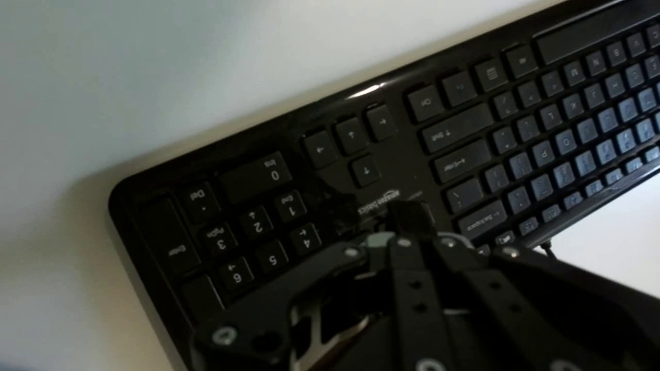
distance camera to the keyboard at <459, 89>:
8.7 inches
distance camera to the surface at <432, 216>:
8.6 inches
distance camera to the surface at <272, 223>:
7.6 inches
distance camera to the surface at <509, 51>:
9.0 inches
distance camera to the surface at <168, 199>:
7.1 inches
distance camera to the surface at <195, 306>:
7.2 inches
